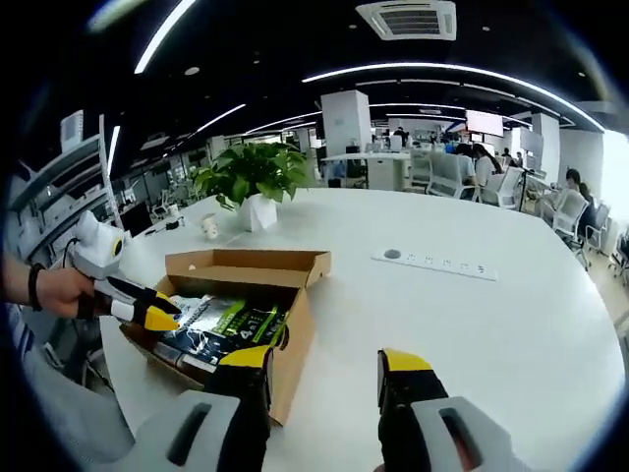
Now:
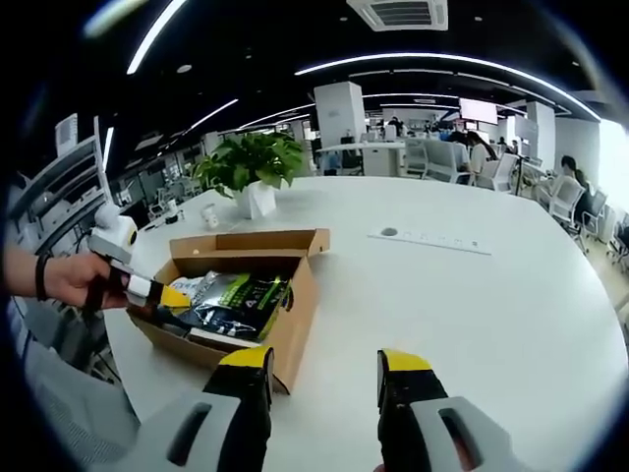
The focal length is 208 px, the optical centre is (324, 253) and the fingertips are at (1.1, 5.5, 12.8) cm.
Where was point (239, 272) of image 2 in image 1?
[235, 297]
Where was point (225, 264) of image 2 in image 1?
[220, 287]
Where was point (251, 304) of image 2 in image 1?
[246, 335]
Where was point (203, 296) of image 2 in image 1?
[197, 320]
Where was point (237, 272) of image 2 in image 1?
[233, 297]
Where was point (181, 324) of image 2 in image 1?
[174, 347]
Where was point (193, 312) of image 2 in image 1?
[186, 336]
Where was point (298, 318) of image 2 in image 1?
[293, 353]
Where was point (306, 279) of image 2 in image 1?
[302, 313]
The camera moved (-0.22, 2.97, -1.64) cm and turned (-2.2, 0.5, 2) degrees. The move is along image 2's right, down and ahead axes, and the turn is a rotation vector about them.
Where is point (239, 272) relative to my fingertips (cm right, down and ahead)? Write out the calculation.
Match in image 1: (235, 297)
Lens distortion: too large to triangulate
Depth by eye ~ 30.9 cm
Right of the camera ~ -13.5 cm
Down from the camera ~ 3.0 cm
From the fingertips = (right, down, depth) - fingertips = (-13.5, 3.0, 30.9) - (1.1, 5.5, 12.8) = (-14.6, -2.5, 18.1) cm
Would the fingertips close on that exact spot? no
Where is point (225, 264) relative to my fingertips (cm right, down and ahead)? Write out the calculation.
Match in image 1: (220, 287)
Lens distortion: too large to triangulate
Depth by eye ~ 30.8 cm
Right of the camera ~ -15.9 cm
Down from the camera ~ 1.7 cm
From the fingertips = (right, down, depth) - fingertips = (-15.9, 1.7, 30.8) - (1.1, 5.5, 12.8) = (-17.0, -3.8, 18.0) cm
Would the fingertips close on that exact spot? no
